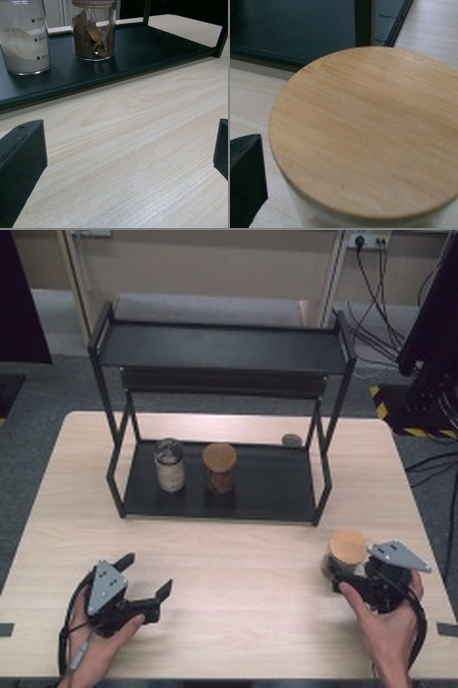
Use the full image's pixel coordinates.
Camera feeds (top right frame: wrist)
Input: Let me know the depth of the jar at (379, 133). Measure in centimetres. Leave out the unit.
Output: 8.6
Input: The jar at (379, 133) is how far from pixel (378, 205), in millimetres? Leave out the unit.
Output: 22
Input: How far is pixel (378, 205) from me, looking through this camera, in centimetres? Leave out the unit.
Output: 7.2
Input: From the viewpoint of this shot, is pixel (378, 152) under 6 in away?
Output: yes
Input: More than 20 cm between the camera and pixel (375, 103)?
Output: no
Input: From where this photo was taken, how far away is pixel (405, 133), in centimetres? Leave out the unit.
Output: 8.6
